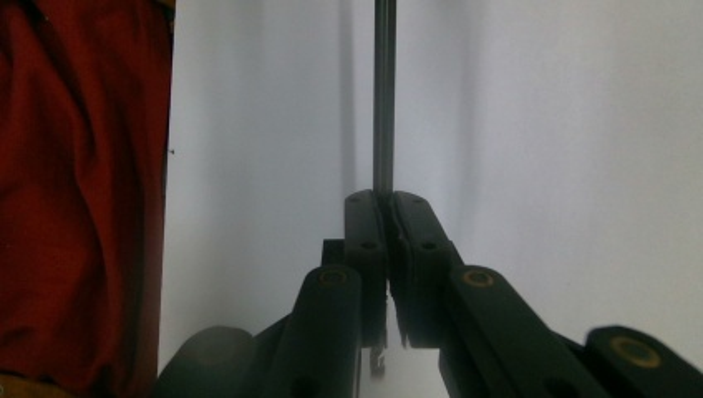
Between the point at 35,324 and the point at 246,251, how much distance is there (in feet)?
0.514

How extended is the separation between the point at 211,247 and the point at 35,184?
117mm

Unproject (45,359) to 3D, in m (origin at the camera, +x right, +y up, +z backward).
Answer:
(-0.189, -0.100, -0.222)

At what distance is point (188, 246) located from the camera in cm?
16.6

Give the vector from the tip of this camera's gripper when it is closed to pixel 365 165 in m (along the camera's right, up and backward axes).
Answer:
(-0.002, 0.021, -0.046)

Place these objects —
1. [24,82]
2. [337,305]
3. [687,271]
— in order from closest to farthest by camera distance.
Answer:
[337,305]
[687,271]
[24,82]

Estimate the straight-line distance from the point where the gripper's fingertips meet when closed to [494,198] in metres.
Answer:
0.067

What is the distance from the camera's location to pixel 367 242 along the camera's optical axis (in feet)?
0.258

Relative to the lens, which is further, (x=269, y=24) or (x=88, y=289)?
(x=88, y=289)

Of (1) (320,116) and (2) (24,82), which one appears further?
(2) (24,82)

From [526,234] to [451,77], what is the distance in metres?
0.074

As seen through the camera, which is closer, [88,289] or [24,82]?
[24,82]

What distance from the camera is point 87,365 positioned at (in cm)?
23.2

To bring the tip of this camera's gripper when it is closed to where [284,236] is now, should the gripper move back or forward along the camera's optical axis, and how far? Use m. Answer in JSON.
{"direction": "forward", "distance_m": 0.050}

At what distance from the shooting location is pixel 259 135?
0.532ft

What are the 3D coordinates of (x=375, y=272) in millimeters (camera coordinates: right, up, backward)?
(5, -15, -75)

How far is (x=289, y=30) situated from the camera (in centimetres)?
16.0

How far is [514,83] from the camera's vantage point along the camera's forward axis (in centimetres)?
15.1

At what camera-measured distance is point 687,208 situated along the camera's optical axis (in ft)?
0.478

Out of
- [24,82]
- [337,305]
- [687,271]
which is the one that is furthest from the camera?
[24,82]

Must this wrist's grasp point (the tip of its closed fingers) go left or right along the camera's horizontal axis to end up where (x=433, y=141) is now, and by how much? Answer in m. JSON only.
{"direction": "right", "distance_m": 0.027}

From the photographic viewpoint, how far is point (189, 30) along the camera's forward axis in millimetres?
164

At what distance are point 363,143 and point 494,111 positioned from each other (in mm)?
57

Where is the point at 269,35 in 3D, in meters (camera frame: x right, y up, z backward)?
(-0.036, 0.073, -0.161)

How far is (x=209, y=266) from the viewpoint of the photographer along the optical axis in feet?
0.543

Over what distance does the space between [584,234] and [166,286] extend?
18.7cm

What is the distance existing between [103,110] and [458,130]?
19.6 centimetres
